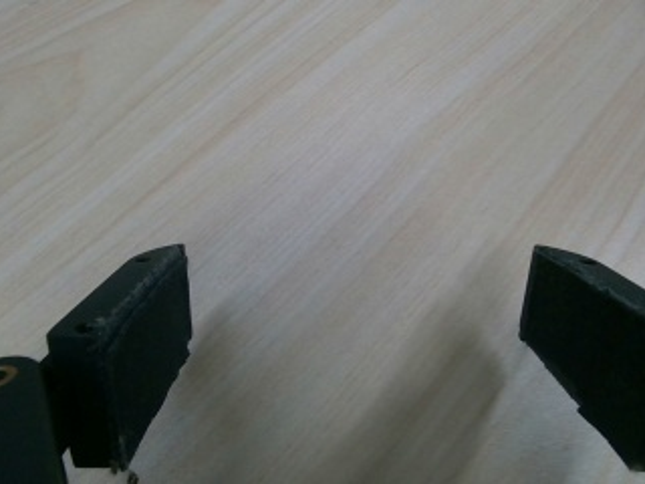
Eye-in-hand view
(1) Can you tell how far the surface at <132, 119> is from the camera?
Solution: That's 14 cm.
(2) Estimate the distance between the camera and the surface at <408, 236>.
Solution: About 13 cm from the camera.
(3) How far away does the surface at <569, 424> sit from the point where this was shot?
Solution: Roughly 11 cm.
(4) depth check: the surface at <269, 382> vs the surface at <585, 67>, which is farther
Solution: The surface at <585, 67> is farther.
